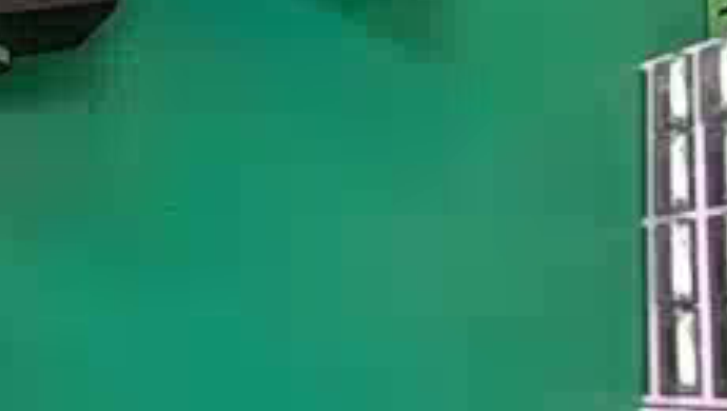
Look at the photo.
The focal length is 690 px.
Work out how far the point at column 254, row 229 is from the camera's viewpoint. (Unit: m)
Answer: about 0.356 m
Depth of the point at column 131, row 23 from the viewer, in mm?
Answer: about 328 mm
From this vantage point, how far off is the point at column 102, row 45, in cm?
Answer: about 31.6 cm
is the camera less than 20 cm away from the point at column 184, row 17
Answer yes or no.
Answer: no
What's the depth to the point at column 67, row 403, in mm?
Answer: about 274 mm
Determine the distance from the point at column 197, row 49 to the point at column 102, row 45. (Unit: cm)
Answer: about 5.1 cm
